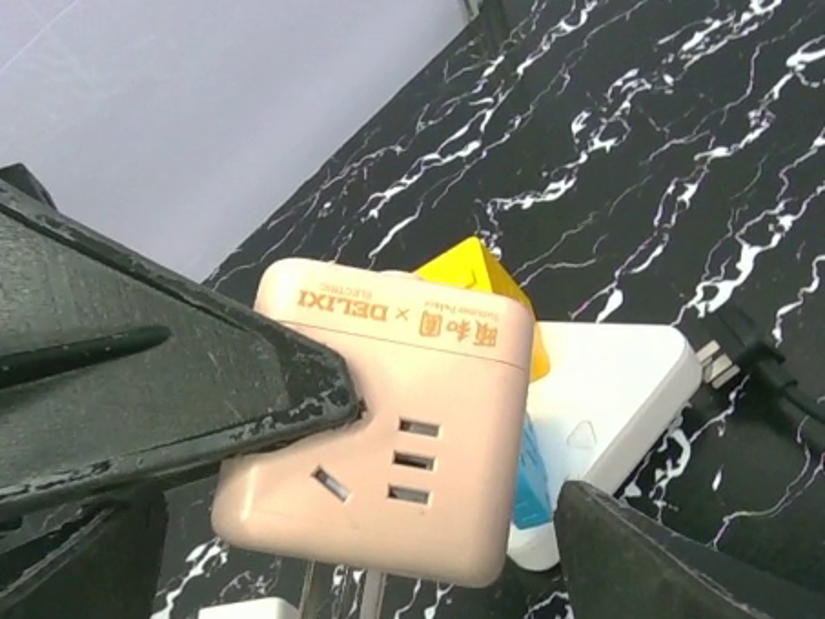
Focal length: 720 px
From the camera's view, which side of the gripper is the yellow cube near x=467, y=266 on, right or left?
Right
If the arm picks up objects in order from the left of the image to the right, which does it grab first, the yellow cube near x=467, y=266 or the white power strip near x=618, y=385?
The yellow cube
Taking image rows numbered from the top, is the row of the yellow cube near x=467, y=266 minus the row of the white power strip near x=618, y=385 positive or negative?
Negative
